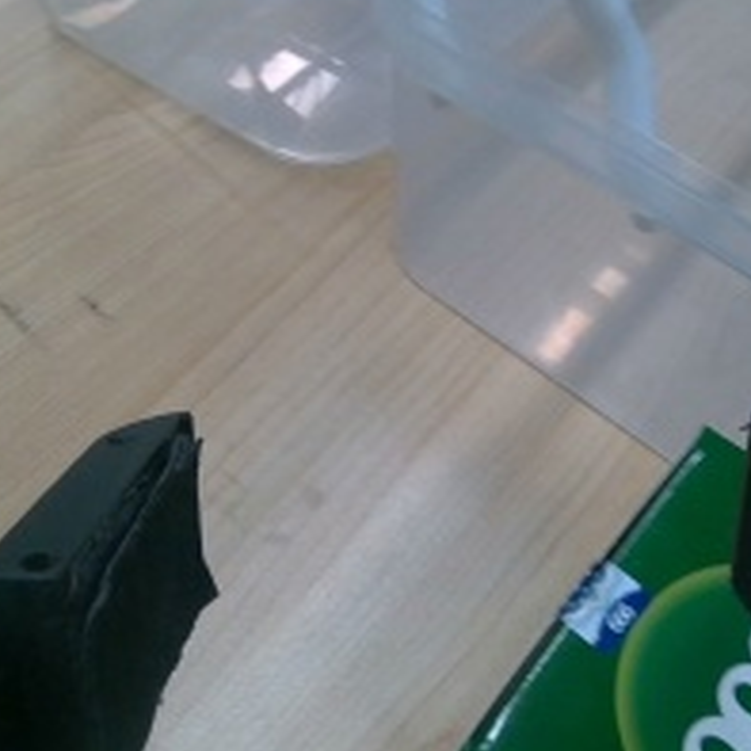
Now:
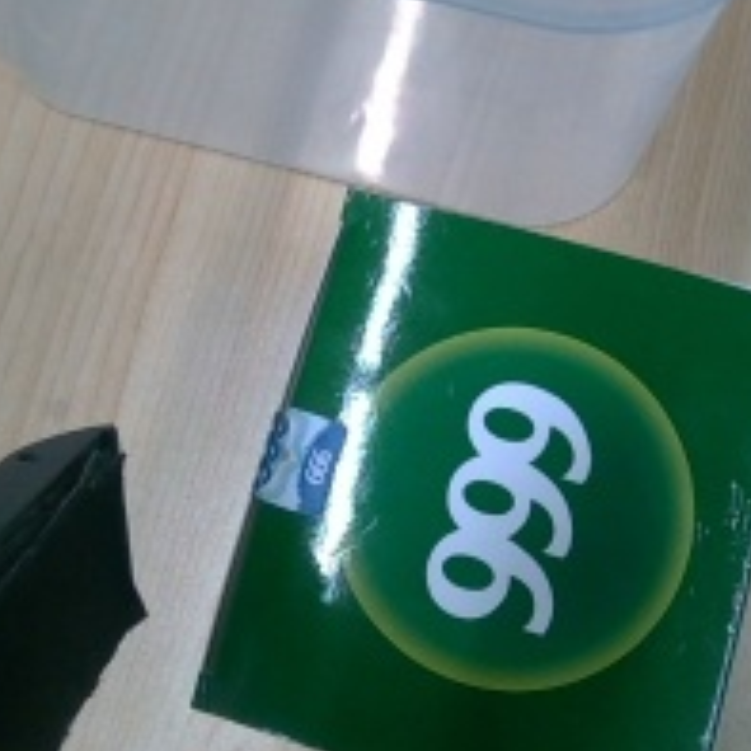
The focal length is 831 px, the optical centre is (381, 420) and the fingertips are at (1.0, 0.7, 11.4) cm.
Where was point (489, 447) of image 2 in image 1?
out of view
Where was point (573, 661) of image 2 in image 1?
out of view
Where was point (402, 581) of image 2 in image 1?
[662, 738]
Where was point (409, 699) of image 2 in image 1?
out of view
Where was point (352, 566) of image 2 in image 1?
[624, 708]
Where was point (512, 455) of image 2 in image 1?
out of view
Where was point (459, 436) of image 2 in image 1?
[741, 642]
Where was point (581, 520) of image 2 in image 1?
out of view
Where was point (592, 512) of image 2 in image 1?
out of view
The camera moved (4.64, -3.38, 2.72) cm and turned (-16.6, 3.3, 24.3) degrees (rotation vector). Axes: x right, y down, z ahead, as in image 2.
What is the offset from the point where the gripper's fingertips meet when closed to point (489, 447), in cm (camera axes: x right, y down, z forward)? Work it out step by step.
Match in image 1: out of view, so can't triangulate
Estimated depth ~ 12.6 cm
Right of the camera = (x - centre x) * depth / focal length = (489 - 381) * 12.6 / 831 = 1.6 cm
Down from the camera = (y - centre y) * depth / focal length = (447 - 420) * 12.6 / 831 = 0.4 cm
From the fingertips = (right, down, depth) - fingertips = (1.6, 0.4, 12.6) - (1.0, 0.7, 11.4) = (0.6, -0.3, 1.2) cm
Between the fingers? maybe
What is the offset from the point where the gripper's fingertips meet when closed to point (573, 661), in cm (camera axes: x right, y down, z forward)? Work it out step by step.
Match in image 1: out of view, so can't triangulate
Estimated depth ~ 12.1 cm
Right of the camera = (x - centre x) * depth / focal length = (573 - 381) * 12.1 / 831 = 2.8 cm
Down from the camera = (y - centre y) * depth / focal length = (661 - 420) * 12.1 / 831 = 3.5 cm
From the fingertips = (right, down, depth) - fingertips = (2.8, 3.5, 12.1) - (1.0, 0.7, 11.4) = (1.8, 2.8, 0.7) cm
Between the fingers? no
